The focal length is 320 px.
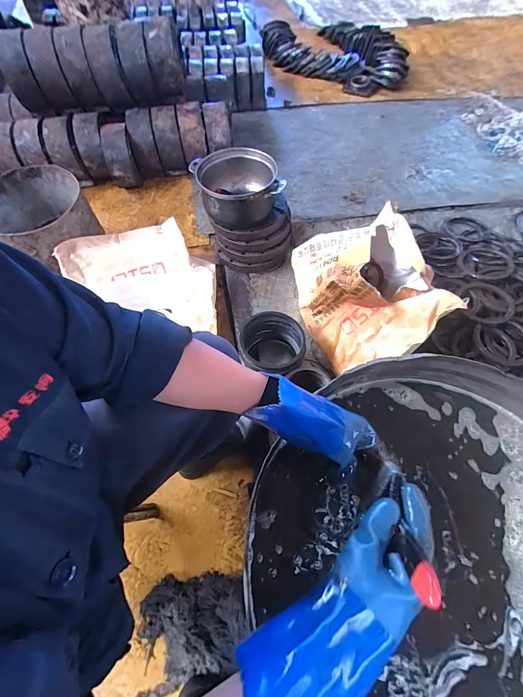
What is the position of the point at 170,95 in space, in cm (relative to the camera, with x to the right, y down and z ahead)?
(-32.2, -90.3, 115.3)

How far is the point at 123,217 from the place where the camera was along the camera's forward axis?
1206mm

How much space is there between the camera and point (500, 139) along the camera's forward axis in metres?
1.181

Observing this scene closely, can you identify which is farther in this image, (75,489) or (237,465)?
(237,465)

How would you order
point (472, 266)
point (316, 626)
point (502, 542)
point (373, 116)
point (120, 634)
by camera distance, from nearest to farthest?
point (316, 626) < point (120, 634) < point (502, 542) < point (472, 266) < point (373, 116)

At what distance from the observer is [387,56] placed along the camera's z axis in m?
1.443

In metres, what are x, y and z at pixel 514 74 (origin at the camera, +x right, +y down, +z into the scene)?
(1.099, -1.194, 1.411)

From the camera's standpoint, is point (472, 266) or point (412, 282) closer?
point (412, 282)

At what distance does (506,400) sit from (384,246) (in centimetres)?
47.8

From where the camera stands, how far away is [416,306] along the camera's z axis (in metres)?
0.749

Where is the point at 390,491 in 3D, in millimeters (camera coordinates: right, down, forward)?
(144, 160, 363)

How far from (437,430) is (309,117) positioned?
147.0 cm

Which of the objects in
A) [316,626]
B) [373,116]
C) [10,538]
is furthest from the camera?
[373,116]

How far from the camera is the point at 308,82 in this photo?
1654 mm

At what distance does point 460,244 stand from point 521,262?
0.182 metres

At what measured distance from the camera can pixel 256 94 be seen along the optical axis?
1515 millimetres

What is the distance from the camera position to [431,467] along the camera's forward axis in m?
0.513

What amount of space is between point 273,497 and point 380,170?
1239mm

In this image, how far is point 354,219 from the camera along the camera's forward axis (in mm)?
1072

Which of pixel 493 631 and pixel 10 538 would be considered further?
pixel 493 631

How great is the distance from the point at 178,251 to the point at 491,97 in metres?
1.417

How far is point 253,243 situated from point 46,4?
7.287 ft

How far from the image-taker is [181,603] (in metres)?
0.660
